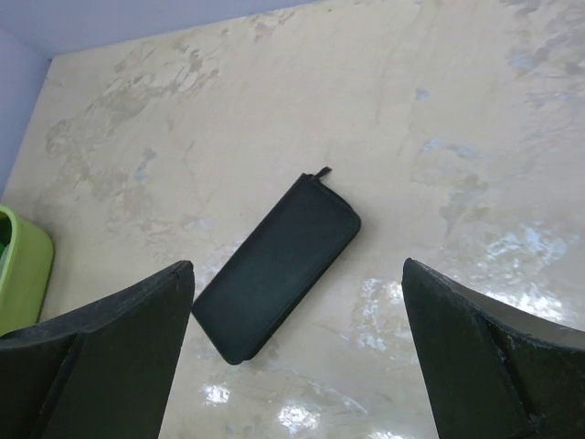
Q: side-to-side offset of the black zippered fabric case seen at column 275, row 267 from fingertips
[cm] Answer in JSON. Use signs: + is right.
A: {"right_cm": -2.7}
Q: In the approach direction, what's the distance between the fingertips and the black zippered fabric case, in cm? Answer in JSON.
A: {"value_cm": 14.7}
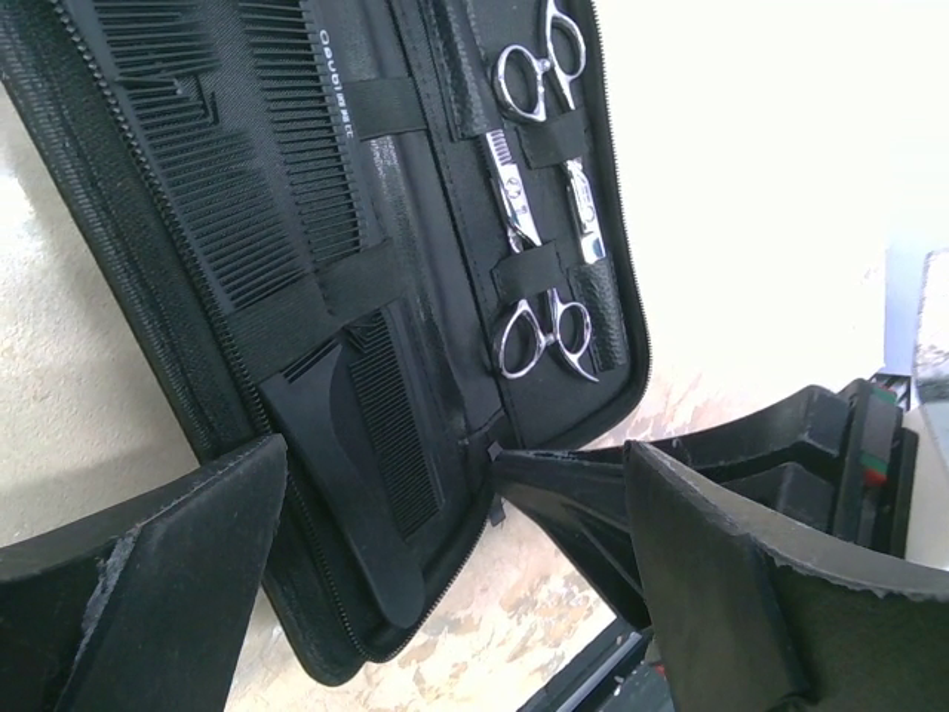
Q: side-to-side offset of the scissors seen at column 522, row 229 from fingertips
[cm] Answer in JSON. Positive means right.
A: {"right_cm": 2.5}
Q: In the approach direction, what's the distance between the fingertips and the black case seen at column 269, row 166, in cm? Answer in JSON.
A: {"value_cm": 6.5}
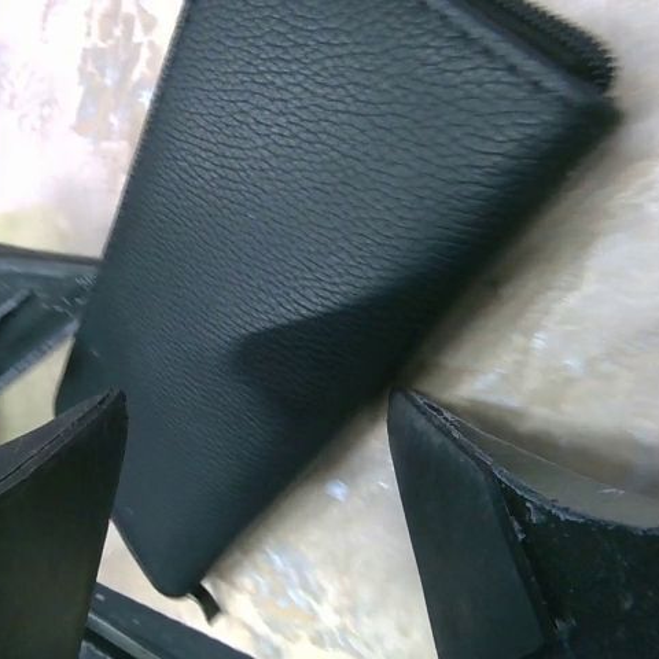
Q: side-to-side offset of the black zippered fabric case seen at column 343, row 154 from fingertips
[cm] Answer in JSON. Count right as positive.
A: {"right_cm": 1.9}
Q: In the approach direction, what's the distance between the fingertips and the zip, in cm? Answer in JSON.
A: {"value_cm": 1.2}
